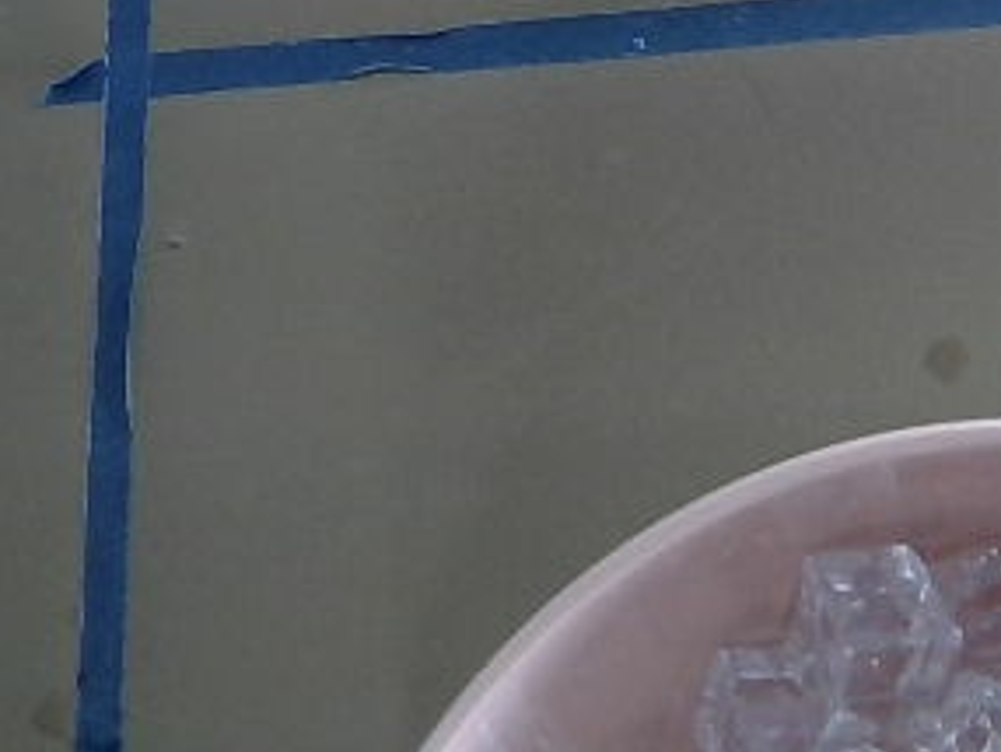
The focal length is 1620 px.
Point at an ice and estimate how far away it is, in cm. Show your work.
Position in the image: (876, 634)
Edge pixels: (800, 639), (950, 621)
Span in pixels = sqrt((950 - 800)^2 + (639 - 621)^2) = 151 px
True span ≈ 2.5 cm
Depth = focal length * true span / span in pixels = 1620 * 2.5 / 151 = 26.8 cm
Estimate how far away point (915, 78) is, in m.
0.333
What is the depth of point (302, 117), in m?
0.349
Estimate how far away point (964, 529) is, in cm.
25.8
